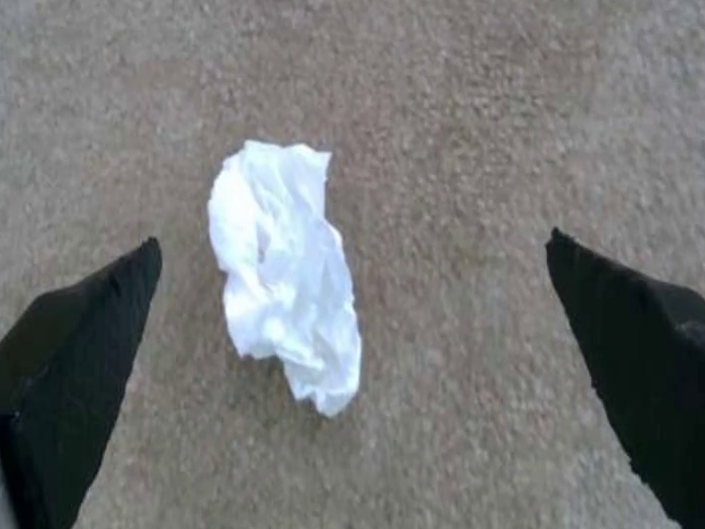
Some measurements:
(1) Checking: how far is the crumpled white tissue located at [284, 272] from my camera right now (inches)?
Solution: 5.8 in.
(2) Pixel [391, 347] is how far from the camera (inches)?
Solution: 6.9 in.
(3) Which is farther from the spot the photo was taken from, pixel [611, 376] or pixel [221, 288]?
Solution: Pixel [221, 288].
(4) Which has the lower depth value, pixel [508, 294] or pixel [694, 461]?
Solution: Pixel [694, 461].
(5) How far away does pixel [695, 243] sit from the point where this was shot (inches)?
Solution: 7.0 in.
